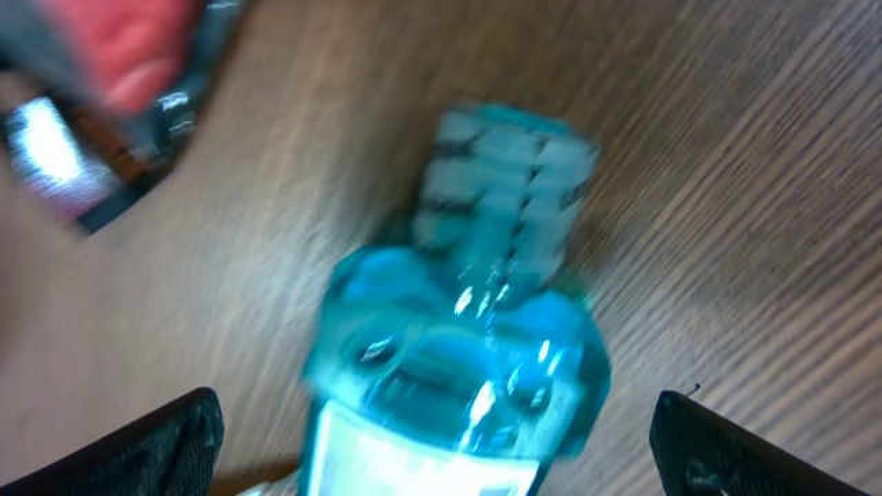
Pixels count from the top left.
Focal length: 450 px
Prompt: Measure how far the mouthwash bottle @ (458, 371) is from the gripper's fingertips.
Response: 1.0 centimetres.

